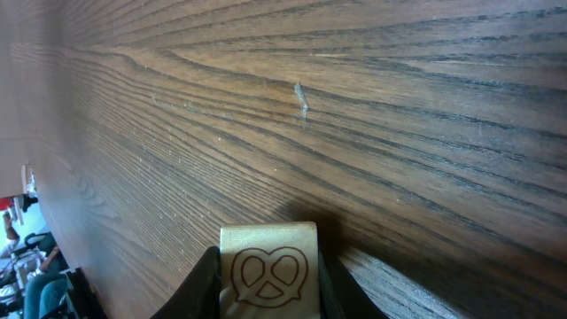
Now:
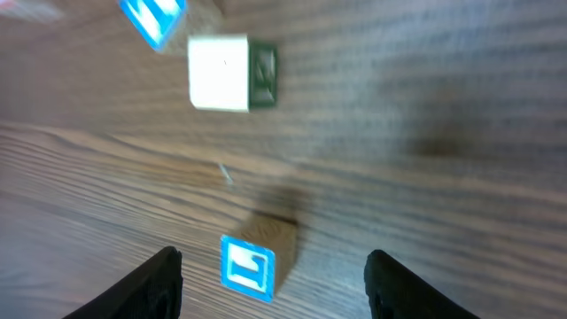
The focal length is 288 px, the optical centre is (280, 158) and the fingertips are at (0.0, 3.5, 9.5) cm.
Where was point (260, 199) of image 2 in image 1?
[341, 141]
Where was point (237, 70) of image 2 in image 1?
out of view
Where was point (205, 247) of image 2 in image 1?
[258, 209]
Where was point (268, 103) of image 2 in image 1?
out of view
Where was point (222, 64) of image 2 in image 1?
out of view
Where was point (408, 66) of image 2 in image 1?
out of view
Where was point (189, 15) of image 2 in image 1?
out of view
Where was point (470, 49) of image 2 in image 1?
out of view
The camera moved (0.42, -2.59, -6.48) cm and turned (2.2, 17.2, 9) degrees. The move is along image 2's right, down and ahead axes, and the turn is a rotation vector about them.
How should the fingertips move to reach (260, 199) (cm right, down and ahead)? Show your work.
In image 1: (341, 141)
Lens distortion: small
Corrected for the turn = (341, 141) rotated by (-2.2, -17.2, -9) degrees = (251, 150)
Disparity in y = 150 − 199 = -49 px
Pixels from centre = 150 − 158 = -8 px
Depth = (focal length × move down − pixels from centre × move ahead) / disparity = (288 × (-2.59) − (-8) × (-6.48)) / (-49) = (-745.92 − 51.84) / (-49) = -797.76 / (-49) = 16.3 cm
Right of the camera = (x − centre x) × depth / focal length = (260 − 280) × 16.3 / 288 = -1.1 cm
Down from the camera = (y − centre y) × depth / focal length = (199 − 158) × 16.3 / 288 = 2.3 cm
From the fingertips = (right, down, depth) − fingertips = (-1.1, 2.3, 16.3) − (0.0, 3.5, 9.5) = (-1.1, -1.2, 6.8) cm
Would the fingertips close on that exact spot? no
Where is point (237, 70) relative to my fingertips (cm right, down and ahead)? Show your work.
In image 1: out of view, so can't triangulate
Depth ≈ 12.1 cm
Right of the camera = (x − centre x) × depth / focal length = (237 − 280) × 12.1 / 288 = -1.8 cm
Down from the camera = (y − centre y) × depth / focal length = (70 − 158) × 12.1 / 288 = -3.7 cm
From the fingertips = (right, down, depth) − fingertips = (-1.8, -3.7, 12.1) − (0.0, 3.5, 9.5) = (-1.8, -7.2, 2.6) cm
Would the fingertips close on that exact spot? no
